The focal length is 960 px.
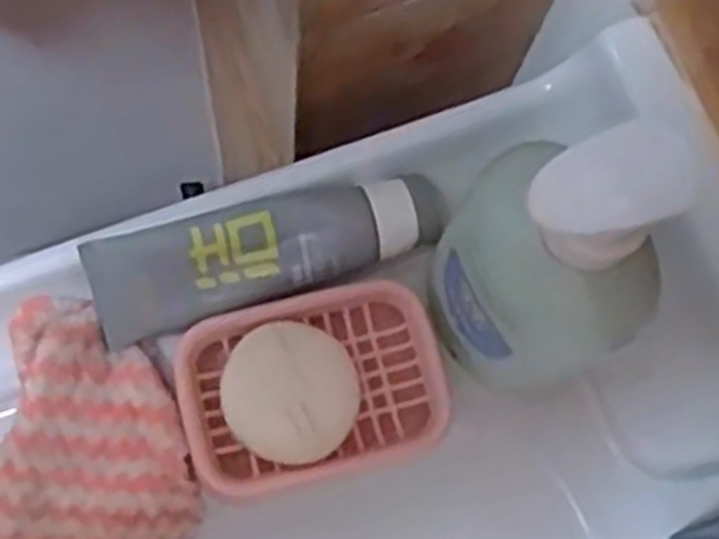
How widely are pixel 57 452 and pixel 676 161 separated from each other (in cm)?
30.7

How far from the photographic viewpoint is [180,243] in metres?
0.438

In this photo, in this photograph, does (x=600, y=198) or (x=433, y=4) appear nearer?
(x=600, y=198)

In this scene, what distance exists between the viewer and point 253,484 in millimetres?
435

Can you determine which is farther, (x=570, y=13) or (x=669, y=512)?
(x=570, y=13)

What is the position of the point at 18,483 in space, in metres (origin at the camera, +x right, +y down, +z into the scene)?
(-0.160, 0.100, 0.443)

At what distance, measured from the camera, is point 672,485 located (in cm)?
48.4

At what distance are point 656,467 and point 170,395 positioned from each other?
0.800 ft

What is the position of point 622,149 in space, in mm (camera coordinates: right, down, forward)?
(76, -34, 282)

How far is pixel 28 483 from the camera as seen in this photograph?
1.454ft

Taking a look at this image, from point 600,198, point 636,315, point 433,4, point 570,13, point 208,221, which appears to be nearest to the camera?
point 600,198

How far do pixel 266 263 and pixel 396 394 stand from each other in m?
0.089

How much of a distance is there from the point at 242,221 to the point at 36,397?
126mm

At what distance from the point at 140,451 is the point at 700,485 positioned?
272 millimetres

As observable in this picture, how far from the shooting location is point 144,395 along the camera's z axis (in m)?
0.452

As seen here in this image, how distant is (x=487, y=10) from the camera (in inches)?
20.56

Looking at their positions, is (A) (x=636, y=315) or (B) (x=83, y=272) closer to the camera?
(A) (x=636, y=315)

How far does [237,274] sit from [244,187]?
43mm

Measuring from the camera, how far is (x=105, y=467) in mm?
450

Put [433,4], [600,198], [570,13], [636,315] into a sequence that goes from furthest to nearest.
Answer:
1. [570,13]
2. [433,4]
3. [636,315]
4. [600,198]

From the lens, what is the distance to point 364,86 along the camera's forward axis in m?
0.557

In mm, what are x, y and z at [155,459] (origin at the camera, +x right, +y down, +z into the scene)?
(-97, 91, 452)

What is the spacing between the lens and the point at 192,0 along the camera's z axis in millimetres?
713
